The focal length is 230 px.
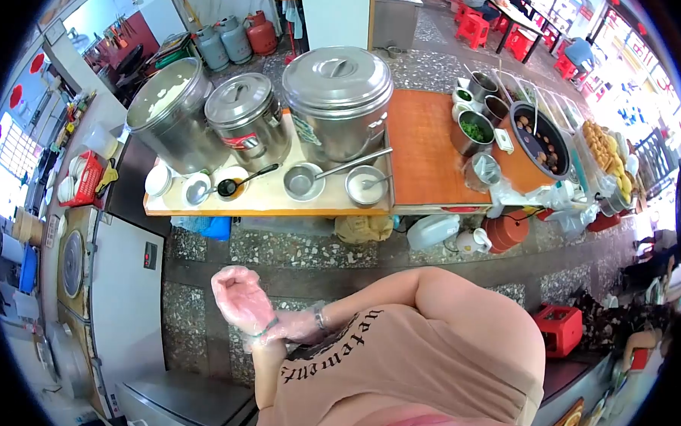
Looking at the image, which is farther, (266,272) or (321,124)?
(266,272)

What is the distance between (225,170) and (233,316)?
0.901 m

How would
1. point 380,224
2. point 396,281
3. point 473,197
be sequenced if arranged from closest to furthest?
point 396,281 < point 473,197 < point 380,224

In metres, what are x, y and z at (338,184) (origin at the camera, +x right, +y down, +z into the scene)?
(-0.006, -0.116, 0.939)

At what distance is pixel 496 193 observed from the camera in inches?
30.01

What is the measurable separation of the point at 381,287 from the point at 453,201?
0.585m

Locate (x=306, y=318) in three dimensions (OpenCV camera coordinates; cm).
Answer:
(-5.6, 17.5, 35.6)

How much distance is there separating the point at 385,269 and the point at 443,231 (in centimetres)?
47.0

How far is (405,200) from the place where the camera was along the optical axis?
80.7cm

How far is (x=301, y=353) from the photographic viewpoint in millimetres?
328

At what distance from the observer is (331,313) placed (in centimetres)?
35.9

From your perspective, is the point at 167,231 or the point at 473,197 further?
the point at 167,231

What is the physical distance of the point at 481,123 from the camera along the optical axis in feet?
2.718

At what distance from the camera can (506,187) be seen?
746 millimetres

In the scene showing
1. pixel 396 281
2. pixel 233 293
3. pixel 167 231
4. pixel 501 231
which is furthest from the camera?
pixel 167 231

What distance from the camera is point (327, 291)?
1.401 meters

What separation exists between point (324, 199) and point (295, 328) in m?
0.672

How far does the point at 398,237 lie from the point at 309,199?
75.0 cm

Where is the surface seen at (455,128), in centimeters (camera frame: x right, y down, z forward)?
(51.8, -37.9, 90.8)

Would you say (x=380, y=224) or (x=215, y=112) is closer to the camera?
(x=215, y=112)

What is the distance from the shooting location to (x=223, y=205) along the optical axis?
3.106 feet

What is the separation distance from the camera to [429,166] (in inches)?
32.39

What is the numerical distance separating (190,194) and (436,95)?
49.63 inches
